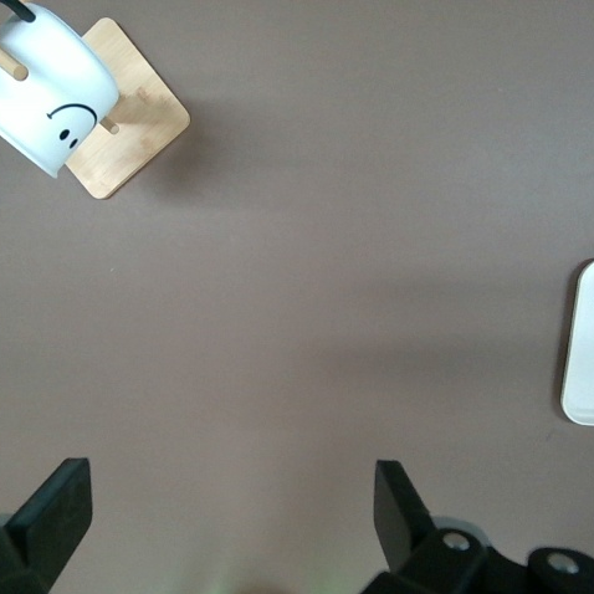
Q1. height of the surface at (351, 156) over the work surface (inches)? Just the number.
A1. 0.0

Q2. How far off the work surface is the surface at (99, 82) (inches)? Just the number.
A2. 10.3

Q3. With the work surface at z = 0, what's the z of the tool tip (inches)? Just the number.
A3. 18.7

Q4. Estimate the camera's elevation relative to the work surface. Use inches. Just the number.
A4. 24.6

